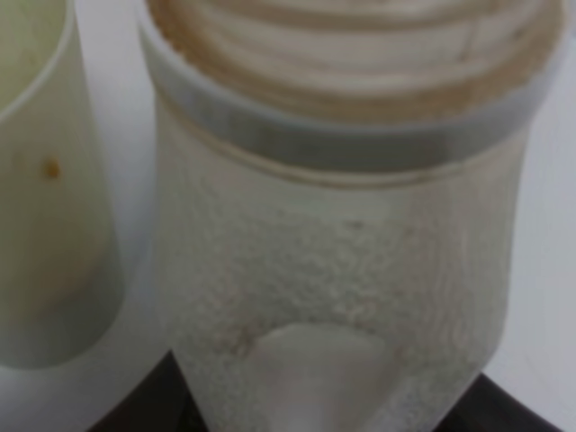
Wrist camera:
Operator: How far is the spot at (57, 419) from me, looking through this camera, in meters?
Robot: 0.179
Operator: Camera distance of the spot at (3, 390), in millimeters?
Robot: 182
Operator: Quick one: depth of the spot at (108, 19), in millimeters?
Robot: 294
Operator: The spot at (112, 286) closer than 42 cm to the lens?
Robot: Yes
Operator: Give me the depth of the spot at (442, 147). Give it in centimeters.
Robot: 29.3
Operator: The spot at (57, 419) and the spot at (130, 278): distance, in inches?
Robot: 2.2
